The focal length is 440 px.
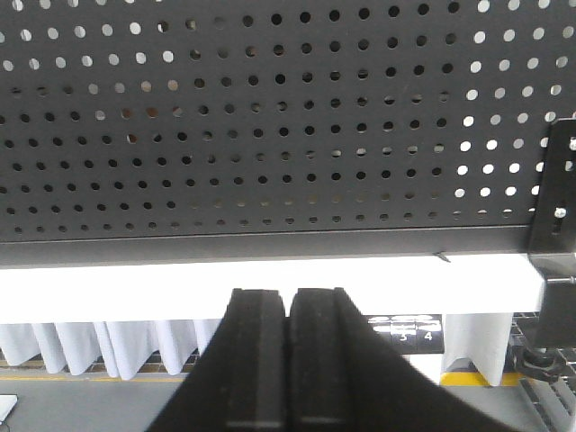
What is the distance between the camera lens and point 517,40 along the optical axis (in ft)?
0.815

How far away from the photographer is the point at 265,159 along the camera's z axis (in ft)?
0.945

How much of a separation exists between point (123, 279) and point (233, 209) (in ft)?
0.306

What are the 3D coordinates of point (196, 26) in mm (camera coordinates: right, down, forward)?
(-51, -100, 254)

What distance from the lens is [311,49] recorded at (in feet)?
0.855

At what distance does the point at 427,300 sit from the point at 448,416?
24.5 cm

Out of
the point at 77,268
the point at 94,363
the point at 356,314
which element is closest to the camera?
the point at 356,314

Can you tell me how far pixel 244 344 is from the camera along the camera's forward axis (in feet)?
0.280

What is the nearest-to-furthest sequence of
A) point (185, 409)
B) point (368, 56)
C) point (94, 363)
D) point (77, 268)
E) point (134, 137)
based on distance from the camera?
point (185, 409)
point (368, 56)
point (134, 137)
point (77, 268)
point (94, 363)

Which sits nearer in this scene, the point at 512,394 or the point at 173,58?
the point at 173,58

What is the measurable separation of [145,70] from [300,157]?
10.7cm

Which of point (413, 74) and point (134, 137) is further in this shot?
point (134, 137)

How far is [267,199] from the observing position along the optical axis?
30.3 cm

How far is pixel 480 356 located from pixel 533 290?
1036mm

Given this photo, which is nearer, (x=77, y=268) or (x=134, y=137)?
(x=134, y=137)

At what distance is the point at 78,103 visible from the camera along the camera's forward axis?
277mm

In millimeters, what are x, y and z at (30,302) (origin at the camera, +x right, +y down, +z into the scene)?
(-179, 70, 313)

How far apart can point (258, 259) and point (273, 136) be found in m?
0.093

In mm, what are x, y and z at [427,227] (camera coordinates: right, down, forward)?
(96, 17, 305)

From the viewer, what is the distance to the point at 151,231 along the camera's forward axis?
31.6 cm

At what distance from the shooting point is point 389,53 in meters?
0.255

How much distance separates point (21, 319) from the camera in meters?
0.313

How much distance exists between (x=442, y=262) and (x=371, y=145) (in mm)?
97
